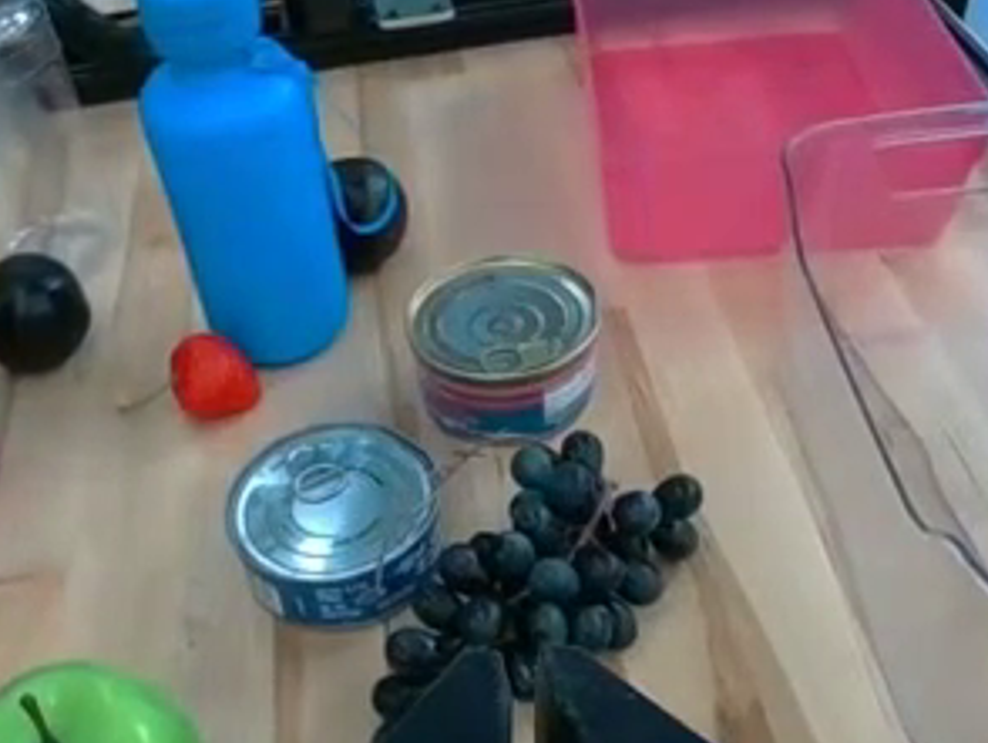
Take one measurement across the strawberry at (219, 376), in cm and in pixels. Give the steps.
True span ≈ 3.8 cm
Endpoints: (173, 376), (257, 376)
Span in pixels = 257 - 173 = 84 px
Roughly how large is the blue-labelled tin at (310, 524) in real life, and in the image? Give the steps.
True span ≈ 7.8 cm
Endpoints: (230, 524), (431, 524)
Span in pixels = 431 - 230 = 201 px
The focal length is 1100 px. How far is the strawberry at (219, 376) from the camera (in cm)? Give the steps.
Distance = focal length · true span / span in pixels = 1100 · 3.8 / 84 = 49.8 cm
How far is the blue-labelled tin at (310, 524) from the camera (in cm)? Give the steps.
Distance = focal length · true span / span in pixels = 1100 · 7.8 / 201 = 42.7 cm
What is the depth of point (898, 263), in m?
0.541
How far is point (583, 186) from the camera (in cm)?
61.6
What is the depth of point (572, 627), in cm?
39.2
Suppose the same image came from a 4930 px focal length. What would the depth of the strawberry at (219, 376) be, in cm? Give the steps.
Distance = focal length · true span / span in pixels = 4930 · 3.8 / 84 = 223.0 cm
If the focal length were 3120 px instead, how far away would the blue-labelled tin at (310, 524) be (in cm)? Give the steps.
Distance = focal length · true span / span in pixels = 3120 · 7.8 / 201 = 121.1 cm
